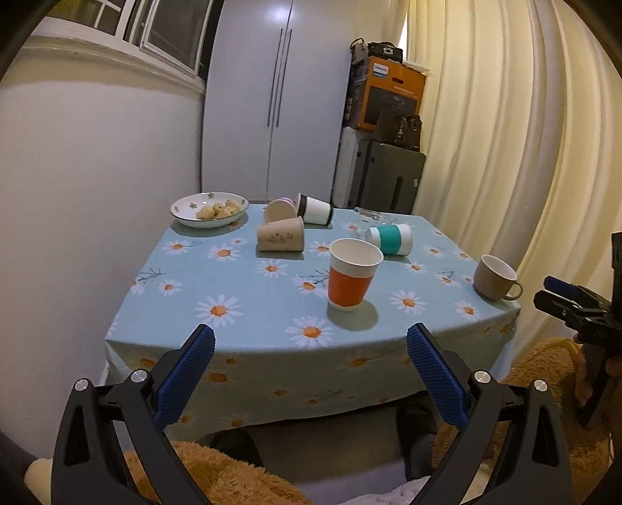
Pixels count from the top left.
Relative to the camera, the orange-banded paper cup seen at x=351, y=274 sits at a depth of 12.1 inches.
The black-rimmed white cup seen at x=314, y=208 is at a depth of 22.4 inches.
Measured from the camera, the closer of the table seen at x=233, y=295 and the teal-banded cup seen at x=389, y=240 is the table.
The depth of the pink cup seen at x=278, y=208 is 20.5 inches.
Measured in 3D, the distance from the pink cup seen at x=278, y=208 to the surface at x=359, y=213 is 11.7 inches.
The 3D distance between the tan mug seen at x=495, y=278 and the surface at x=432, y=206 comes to 44.0 inches.
